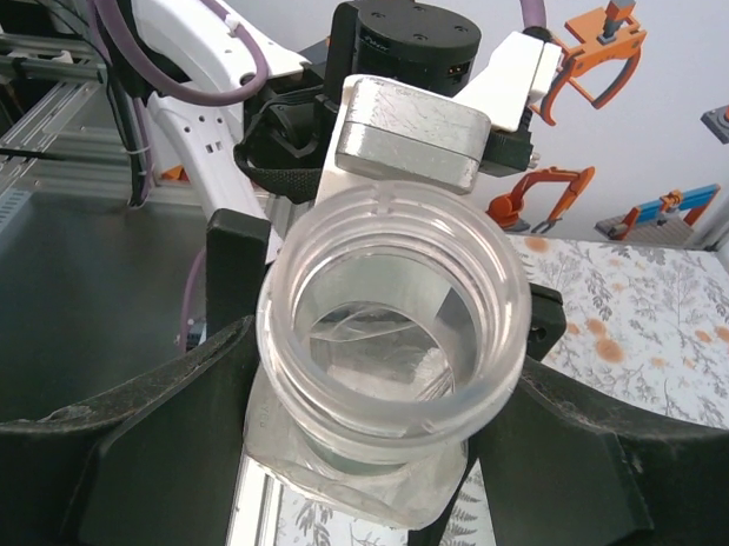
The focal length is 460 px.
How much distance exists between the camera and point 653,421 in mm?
70

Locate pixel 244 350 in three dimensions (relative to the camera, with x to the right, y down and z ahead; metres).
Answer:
(-0.033, 0.021, 0.128)

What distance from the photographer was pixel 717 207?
0.83m

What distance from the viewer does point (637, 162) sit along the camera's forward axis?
76.4 centimetres

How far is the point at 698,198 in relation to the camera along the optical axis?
0.81m

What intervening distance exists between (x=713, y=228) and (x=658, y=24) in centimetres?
44.0

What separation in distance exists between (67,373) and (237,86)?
0.44 metres

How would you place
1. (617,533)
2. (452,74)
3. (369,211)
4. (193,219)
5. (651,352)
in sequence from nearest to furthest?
(617,533) → (369,211) → (452,74) → (651,352) → (193,219)

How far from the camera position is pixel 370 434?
0.08 m

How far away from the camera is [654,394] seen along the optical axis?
0.60 meters

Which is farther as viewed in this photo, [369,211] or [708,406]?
[708,406]

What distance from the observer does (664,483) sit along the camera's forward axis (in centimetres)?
5.3

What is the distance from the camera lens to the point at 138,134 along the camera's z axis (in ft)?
2.31

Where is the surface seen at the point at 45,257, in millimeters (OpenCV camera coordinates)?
(-464, -23, 668)

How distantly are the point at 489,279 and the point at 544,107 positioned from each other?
69.9 cm

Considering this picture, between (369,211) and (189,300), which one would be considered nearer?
(369,211)

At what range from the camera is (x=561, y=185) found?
0.80 m

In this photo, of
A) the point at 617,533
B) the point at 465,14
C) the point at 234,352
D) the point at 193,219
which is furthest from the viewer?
the point at 193,219

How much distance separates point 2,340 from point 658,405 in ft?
2.74

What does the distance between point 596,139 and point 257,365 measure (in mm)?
752

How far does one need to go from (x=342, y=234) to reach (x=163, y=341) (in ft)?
1.85

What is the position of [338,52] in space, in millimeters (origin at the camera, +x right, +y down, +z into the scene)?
(-13, -108, 225)

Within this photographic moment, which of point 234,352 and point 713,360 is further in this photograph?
point 713,360
